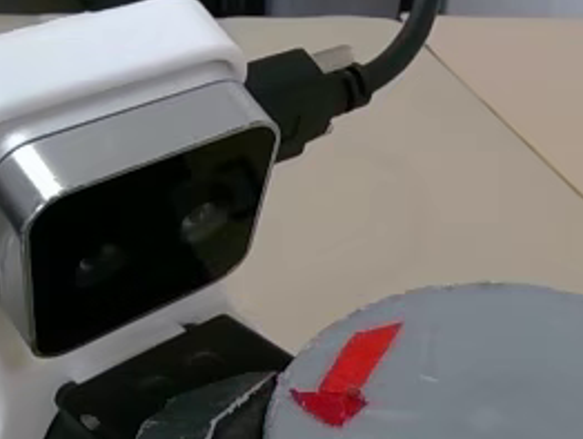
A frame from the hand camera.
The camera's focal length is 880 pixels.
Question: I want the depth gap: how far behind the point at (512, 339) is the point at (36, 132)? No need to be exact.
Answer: 0.03 m.

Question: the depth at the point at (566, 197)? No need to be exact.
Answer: 0.51 m.

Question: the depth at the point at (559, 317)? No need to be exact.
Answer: 0.10 m.

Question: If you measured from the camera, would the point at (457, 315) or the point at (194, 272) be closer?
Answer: The point at (457, 315).

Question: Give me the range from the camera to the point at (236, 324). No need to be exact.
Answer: 0.18 m.

